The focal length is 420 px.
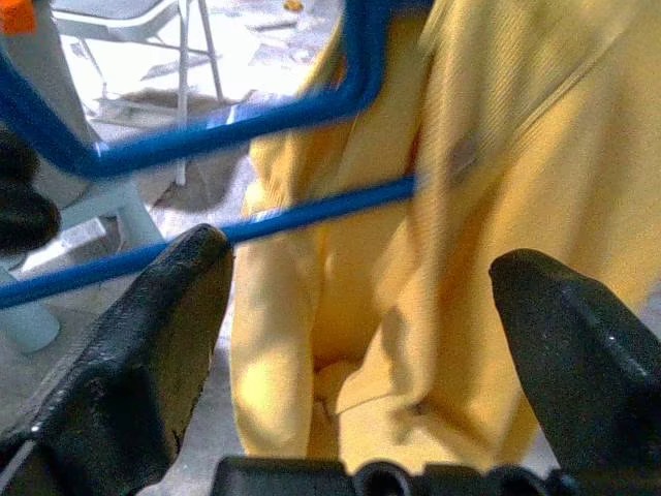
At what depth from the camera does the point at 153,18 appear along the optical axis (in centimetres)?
86.5

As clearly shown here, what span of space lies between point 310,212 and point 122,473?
3.81 inches

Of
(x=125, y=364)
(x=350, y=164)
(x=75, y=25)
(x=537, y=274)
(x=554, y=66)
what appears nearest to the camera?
(x=125, y=364)

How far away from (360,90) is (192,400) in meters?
0.084

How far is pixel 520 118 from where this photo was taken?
0.116m

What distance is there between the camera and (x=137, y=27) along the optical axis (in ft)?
2.729

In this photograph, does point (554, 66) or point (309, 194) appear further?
point (309, 194)

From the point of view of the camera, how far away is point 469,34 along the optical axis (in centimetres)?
10.5

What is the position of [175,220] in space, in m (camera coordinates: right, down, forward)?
(-0.362, -0.053, 0.973)

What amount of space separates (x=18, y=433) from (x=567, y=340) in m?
0.085

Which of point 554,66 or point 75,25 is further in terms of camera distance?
point 75,25

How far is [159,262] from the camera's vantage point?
0.079m

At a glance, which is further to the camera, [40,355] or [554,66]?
[40,355]

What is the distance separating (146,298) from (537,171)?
0.108 meters

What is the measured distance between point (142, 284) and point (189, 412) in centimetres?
2.6

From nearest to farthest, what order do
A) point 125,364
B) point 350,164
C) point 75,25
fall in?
point 125,364
point 350,164
point 75,25

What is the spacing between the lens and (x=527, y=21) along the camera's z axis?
10.4cm

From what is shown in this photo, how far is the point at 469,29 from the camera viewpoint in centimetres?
10.4

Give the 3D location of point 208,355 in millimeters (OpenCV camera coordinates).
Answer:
(-26, 23, 87)

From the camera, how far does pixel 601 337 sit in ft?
0.219

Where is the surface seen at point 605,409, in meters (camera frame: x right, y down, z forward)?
(0.043, 0.026, 0.065)

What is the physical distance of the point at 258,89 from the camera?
4.292 feet

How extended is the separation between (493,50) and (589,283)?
65mm
